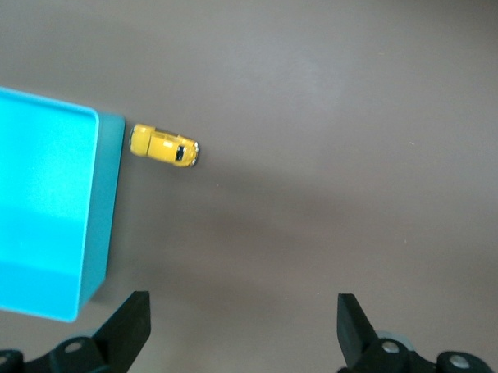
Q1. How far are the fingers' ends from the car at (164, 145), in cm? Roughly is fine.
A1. Approx. 36 centimetres

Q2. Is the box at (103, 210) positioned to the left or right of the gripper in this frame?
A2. Left

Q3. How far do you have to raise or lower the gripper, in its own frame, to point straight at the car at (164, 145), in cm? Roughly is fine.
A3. Up 9 centimetres

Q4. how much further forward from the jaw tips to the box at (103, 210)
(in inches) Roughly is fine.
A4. Approx. 13 inches

